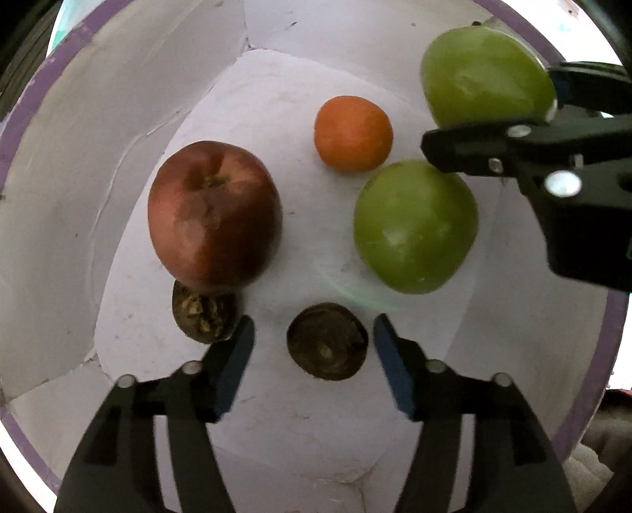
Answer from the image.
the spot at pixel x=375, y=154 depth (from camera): 11.0 centimeters.
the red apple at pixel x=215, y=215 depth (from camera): 7.5 centimeters.
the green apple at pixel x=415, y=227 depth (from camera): 9.1 centimeters.
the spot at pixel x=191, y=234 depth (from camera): 7.4 centimeters.
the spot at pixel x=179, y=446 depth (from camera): 4.2 centimeters.
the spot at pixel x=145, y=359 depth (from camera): 12.4 centimeters.
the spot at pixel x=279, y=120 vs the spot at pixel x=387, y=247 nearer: The spot at pixel x=387, y=247.
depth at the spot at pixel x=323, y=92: 14.0 centimeters.
